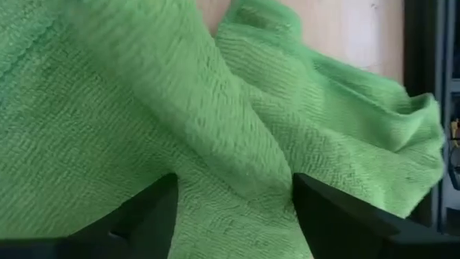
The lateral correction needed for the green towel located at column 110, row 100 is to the left.
